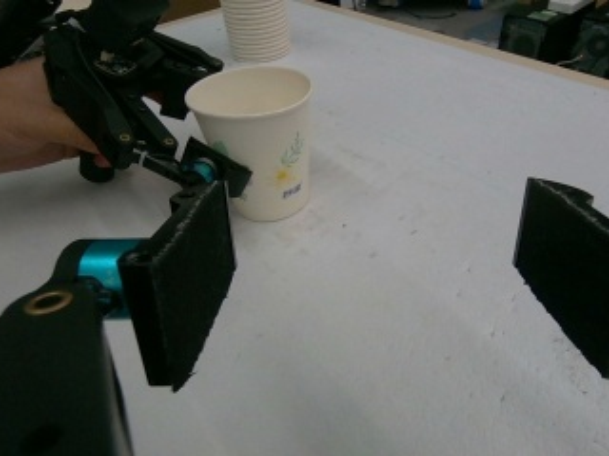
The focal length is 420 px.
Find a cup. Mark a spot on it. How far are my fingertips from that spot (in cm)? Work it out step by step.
Where the fingertips would meet: at (375, 251), depth ≈ 11.2 cm
Cup: at (248, 101), depth ≈ 27.1 cm
Ahead = object depth - fingertip depth = 27.1 - 11.2 = 15.9 cm
Right of the fingertips ≈ -7.1 cm
Down from the fingertips ≈ -8.9 cm
Total distance = √(ahead² + right² + down²) = √(15.9² + (-7.1)² + (-8.9)²) = 19.6 cm
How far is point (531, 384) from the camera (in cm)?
18.7
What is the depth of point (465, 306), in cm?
21.9
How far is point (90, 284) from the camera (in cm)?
7.5
